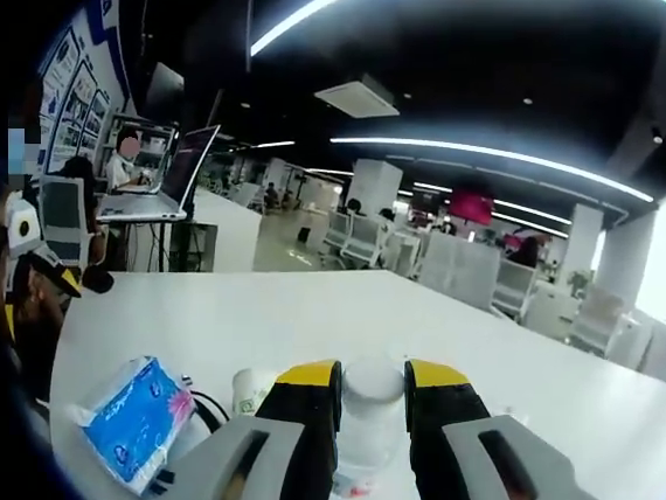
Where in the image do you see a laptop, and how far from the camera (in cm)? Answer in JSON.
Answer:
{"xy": [185, 171], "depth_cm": 59.5}

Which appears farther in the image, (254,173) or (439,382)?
(254,173)

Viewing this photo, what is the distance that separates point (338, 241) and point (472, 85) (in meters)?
2.706

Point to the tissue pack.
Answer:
[131,418]

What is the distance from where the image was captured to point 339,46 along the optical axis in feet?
6.765

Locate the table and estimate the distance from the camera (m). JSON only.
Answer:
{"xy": [321, 312], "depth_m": 0.577}

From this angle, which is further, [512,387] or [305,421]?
[512,387]

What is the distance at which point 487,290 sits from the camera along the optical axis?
46.75 inches

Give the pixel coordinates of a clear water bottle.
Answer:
(372, 403)

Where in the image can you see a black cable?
[207, 416]

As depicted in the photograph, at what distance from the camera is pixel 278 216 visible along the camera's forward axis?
15.736 ft

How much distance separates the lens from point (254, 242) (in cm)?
215.3

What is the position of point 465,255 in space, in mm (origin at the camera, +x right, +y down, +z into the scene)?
(769, 30, 1301)

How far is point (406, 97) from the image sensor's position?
2754mm

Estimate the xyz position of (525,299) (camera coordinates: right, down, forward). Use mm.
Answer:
(1878, 500, 1878)

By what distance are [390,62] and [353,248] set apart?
238.0 centimetres

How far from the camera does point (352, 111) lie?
3388 millimetres

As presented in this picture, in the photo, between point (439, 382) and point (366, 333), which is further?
point (366, 333)

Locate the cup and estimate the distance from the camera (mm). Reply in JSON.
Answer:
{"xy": [252, 388], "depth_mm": 214}

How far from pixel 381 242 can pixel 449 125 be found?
205.3 cm

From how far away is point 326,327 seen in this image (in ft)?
1.665

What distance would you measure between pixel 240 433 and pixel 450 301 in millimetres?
960

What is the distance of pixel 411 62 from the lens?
78.92 inches
